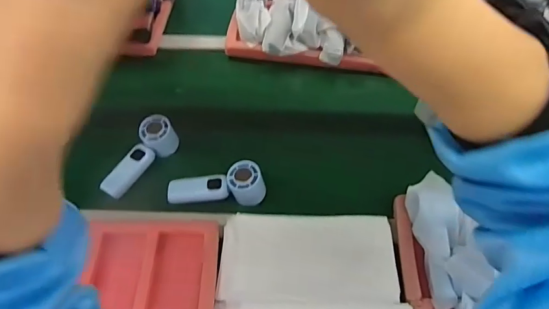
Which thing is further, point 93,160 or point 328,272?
point 93,160

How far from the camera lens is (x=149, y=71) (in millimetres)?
910

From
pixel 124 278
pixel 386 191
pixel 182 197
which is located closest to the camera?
pixel 124 278

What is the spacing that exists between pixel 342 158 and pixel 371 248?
0.244 m

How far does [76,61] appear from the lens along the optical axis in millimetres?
169

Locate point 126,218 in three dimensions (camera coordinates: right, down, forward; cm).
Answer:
(-22.6, 9.7, 59.0)

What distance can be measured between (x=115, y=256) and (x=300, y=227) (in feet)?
0.886

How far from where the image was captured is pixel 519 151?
0.634 feet

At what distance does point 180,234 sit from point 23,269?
0.341 m

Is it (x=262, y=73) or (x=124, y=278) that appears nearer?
(x=124, y=278)

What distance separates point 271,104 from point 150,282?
519 mm

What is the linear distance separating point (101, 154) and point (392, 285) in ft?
2.359

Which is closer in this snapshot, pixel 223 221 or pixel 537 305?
pixel 537 305

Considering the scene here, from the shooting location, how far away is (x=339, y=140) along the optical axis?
0.752 m

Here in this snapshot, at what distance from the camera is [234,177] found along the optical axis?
0.610 m

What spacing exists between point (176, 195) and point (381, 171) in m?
0.372

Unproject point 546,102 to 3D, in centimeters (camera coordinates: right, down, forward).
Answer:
(13.6, -2.6, 19.4)

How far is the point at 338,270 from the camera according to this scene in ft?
1.838

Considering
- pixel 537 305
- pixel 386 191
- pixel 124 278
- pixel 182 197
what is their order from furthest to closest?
pixel 386 191 → pixel 182 197 → pixel 124 278 → pixel 537 305

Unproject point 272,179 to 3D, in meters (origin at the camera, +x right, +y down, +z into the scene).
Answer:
(-0.003, 0.053, 0.820)

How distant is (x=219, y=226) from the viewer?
1.888 feet

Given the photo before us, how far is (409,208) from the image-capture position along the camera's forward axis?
577 mm

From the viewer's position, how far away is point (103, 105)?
904 mm
